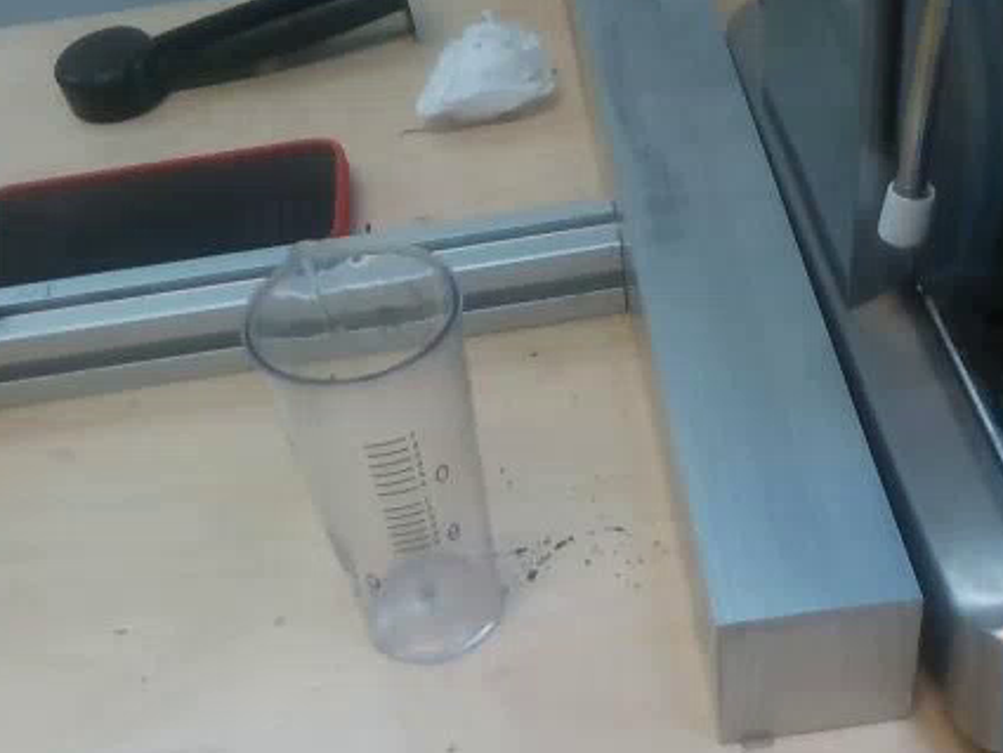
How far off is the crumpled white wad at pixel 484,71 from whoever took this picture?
Approximately 58.0 cm.
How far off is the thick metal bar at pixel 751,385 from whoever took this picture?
Approximately 39.8 cm.
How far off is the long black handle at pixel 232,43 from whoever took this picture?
Approximately 61.9 cm.
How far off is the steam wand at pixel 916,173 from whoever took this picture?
Approximately 37.5 cm.
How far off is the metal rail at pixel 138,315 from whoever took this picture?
Approximately 48.2 cm.
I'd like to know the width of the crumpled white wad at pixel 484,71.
Close to 5.3 cm.
